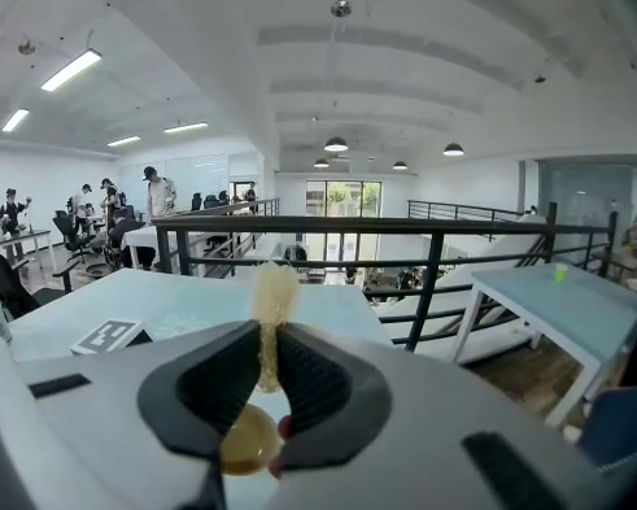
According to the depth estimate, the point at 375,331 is 1.8 ft from the camera.
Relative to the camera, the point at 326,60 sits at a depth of 8.7 ft.
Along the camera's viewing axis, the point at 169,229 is 2.8 ft out.
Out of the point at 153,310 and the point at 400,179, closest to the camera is the point at 153,310.
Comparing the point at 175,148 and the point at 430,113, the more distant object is the point at 430,113.
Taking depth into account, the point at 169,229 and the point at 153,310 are 1.8 ft apart.
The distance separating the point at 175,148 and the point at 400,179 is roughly 22.7 ft.
